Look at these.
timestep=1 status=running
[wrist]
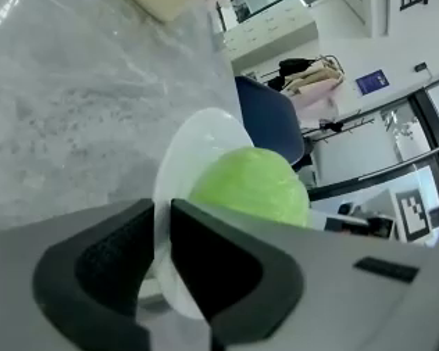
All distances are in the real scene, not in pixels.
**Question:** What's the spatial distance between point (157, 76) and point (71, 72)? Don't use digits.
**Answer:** Twelve centimetres

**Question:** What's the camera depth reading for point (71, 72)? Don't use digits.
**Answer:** Thirteen centimetres

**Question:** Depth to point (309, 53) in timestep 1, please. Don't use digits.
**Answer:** Three hundred thirty-six centimetres

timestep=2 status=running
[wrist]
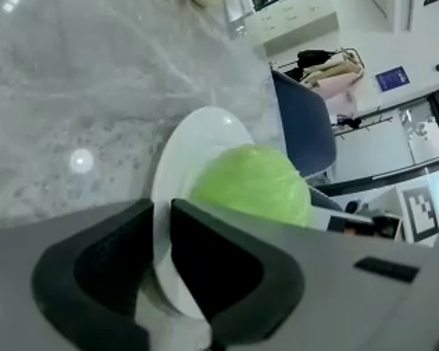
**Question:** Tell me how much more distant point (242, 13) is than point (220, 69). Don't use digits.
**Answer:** Fifteen centimetres

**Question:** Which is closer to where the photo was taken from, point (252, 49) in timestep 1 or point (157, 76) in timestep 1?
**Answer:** Point (157, 76) in timestep 1

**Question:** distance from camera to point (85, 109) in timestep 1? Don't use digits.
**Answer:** Fourteen centimetres

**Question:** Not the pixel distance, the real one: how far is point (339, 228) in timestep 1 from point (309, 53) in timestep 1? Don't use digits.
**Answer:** Four hundred twelve centimetres

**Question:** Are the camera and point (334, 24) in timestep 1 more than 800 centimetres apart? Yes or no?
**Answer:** No

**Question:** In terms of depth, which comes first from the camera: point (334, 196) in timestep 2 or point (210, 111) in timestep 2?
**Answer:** Point (210, 111) in timestep 2

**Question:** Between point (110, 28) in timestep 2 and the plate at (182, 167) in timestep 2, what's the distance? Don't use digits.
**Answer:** Ten centimetres

